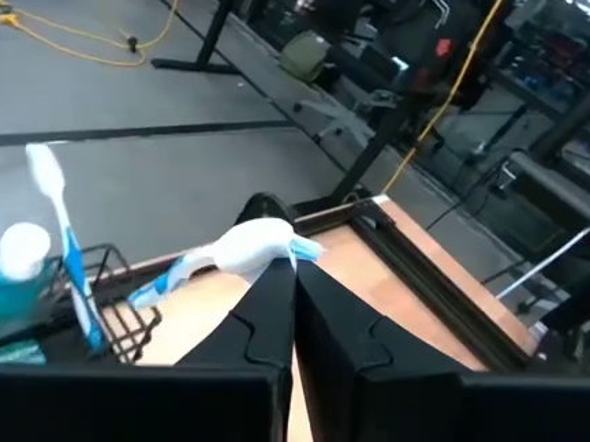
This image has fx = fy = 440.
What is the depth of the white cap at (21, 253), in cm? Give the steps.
True size ≈ 2.9 cm
Endpoints: (13, 278), (31, 224)
Apparent size = sqrt((31 - 13)^2 + (278 - 224)^2) = 57 px
Distance = focal length * true size / apparent size = 440 * 2.9 / 57 = 22.4 cm
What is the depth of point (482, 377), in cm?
3.5
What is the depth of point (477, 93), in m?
3.424
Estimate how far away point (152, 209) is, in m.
1.802
